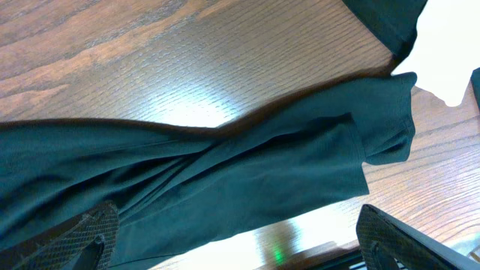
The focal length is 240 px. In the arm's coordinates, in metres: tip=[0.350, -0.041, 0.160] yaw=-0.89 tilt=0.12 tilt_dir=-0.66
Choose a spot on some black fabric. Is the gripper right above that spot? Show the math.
Black fabric: at (199, 187)
Where the gripper would land: (219, 102)
Error right in the image ≈ -0.026 m
Error up in the image ≈ -0.094 m
Image right, in the arm's axes = (cos(yaw), sin(yaw)) = (cos(-0.89), sin(-0.89)) = (0.629, -0.777)
Image up, in the arm's axes = (-sin(yaw), cos(yaw)) = (0.777, 0.629)
Move = error right × image right + error up × image up = -0.026 × (0.629, -0.777) + (-0.094) × (0.777, 0.629) = (-0.089, -0.039) m
New position = tip + move = (0.350, -0.041) + (-0.089, -0.039) = (0.261, -0.080) m
Length of the move = √((-0.089)² + (-0.039)²) = 0.097 m
Lined up (within 0.02 m)? 0.097 ≥ 0.02, so no
